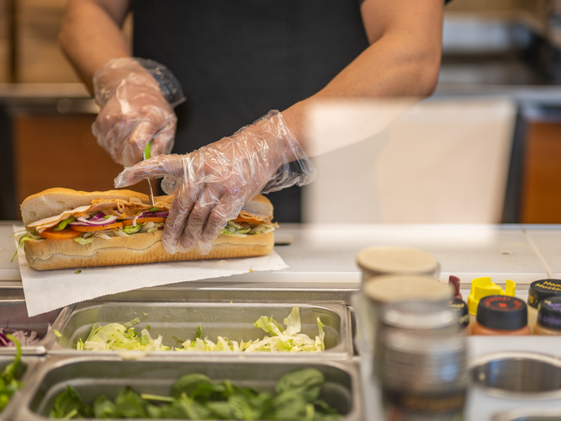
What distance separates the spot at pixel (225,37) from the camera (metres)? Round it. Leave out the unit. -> 1.43
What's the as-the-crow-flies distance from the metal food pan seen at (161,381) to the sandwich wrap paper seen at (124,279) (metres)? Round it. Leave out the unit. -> 0.21
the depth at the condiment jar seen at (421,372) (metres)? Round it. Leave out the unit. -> 0.72
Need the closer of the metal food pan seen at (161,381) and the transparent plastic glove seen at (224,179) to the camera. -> metal food pan
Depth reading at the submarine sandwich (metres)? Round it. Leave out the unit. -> 1.11
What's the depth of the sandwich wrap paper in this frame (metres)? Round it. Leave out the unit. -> 1.07
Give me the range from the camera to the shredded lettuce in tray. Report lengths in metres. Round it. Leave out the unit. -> 1.00
